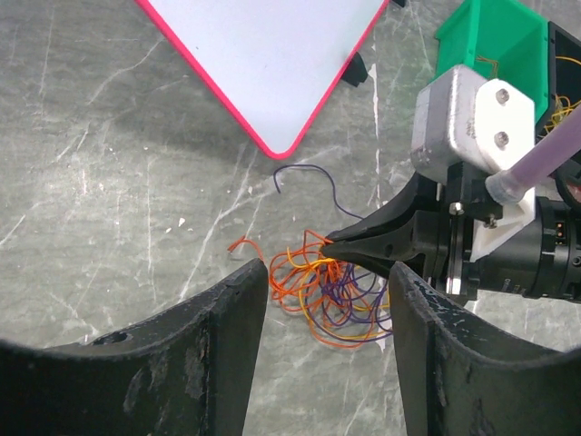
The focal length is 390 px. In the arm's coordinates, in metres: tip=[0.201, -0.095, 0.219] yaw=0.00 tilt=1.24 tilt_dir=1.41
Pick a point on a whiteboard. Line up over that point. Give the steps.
Whiteboard: pixel (269, 50)
Going straight down, the gripper lands at: (231, 310)
Error right in the picture ≈ -0.002 m
Error up in the picture ≈ 0.212 m
Picture right, in the arm's axes = (cos(yaw), sin(yaw)) = (cos(0.00), sin(0.00)) = (1.000, 0.000)
Picture up, in the arm's axes = (-sin(yaw), cos(yaw)) = (0.000, 1.000)
Move = error right · picture right + error up · picture up = -0.002 · (1.000, 0.000) + 0.212 · (0.000, 1.000) = (-0.002, 0.212) m
New position = tip + move = (0.201, -0.095) + (-0.002, 0.212) = (0.199, 0.117) m
Distance to move = √((-0.002)² + 0.212²) = 0.212 m
Lined up to begin with (within 0.02 m)? 0.212 ≥ 0.02, so no
